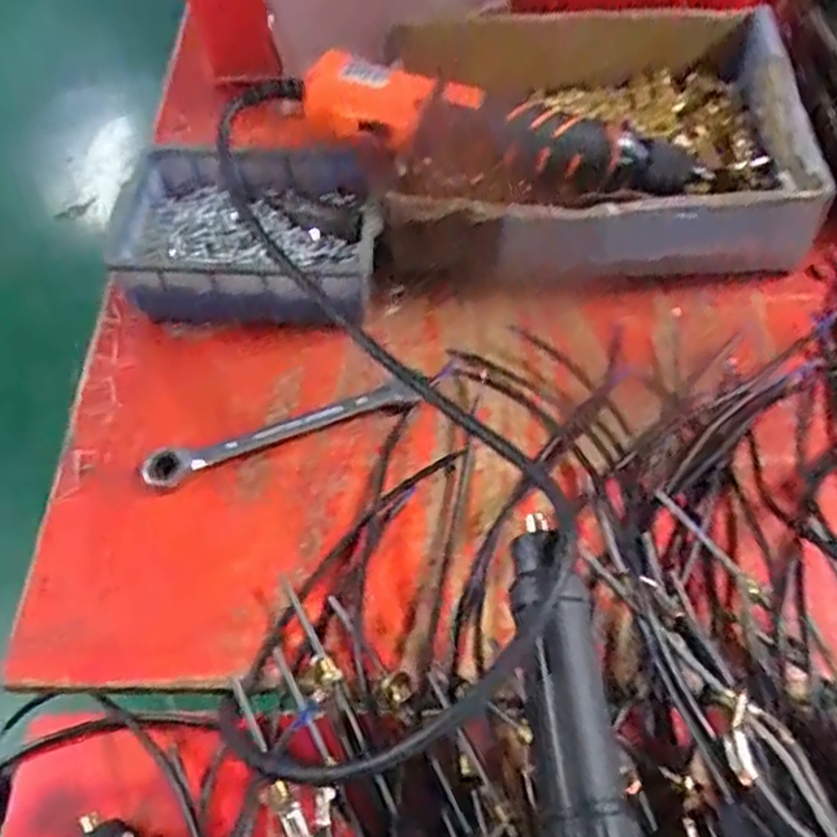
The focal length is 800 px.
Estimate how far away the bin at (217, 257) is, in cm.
46.6
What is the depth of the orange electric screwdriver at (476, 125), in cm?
45.3
